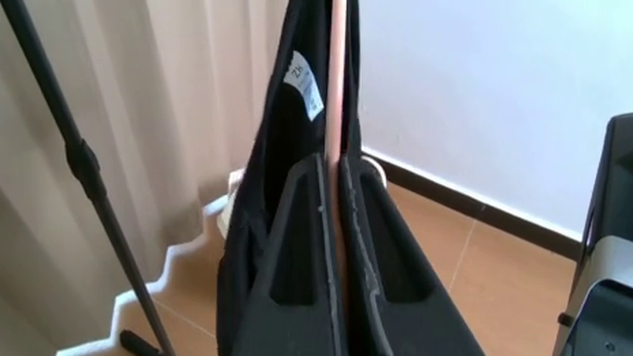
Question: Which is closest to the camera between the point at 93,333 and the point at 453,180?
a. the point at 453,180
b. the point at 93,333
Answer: b. the point at 93,333

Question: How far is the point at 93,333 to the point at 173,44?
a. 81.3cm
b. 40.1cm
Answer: a. 81.3cm

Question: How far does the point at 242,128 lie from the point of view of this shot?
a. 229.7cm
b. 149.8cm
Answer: b. 149.8cm

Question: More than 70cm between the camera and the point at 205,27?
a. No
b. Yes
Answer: b. Yes

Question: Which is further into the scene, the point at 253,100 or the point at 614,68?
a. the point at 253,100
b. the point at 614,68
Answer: a. the point at 253,100

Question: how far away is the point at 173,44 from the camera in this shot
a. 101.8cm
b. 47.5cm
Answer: a. 101.8cm

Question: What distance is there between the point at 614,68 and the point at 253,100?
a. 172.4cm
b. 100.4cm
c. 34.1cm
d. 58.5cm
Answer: b. 100.4cm

